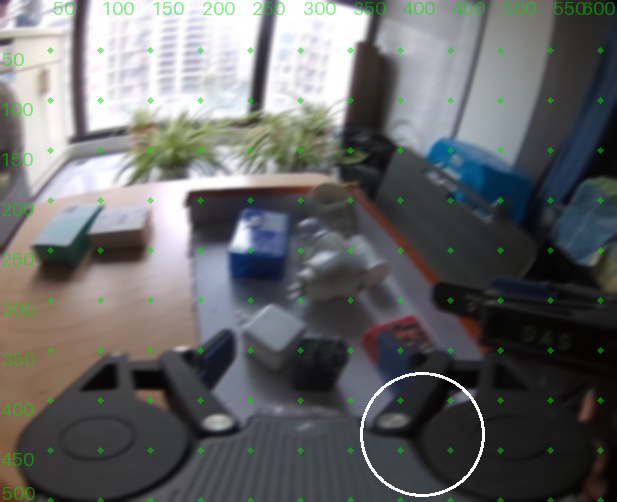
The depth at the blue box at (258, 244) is 294 mm.
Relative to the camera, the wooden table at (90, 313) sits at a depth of 226 mm.
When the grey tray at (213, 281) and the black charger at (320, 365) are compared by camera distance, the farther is the grey tray.
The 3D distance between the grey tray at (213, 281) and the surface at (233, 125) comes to 1641 mm.
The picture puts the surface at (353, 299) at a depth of 300 mm.
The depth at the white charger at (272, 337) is 214 mm.
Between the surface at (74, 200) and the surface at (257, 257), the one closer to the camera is the surface at (257, 257).
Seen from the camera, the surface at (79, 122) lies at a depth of 1325 mm.
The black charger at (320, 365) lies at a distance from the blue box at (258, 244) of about 148 mm.
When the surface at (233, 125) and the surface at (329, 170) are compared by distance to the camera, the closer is the surface at (329, 170).
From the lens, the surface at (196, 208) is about 347 mm away.
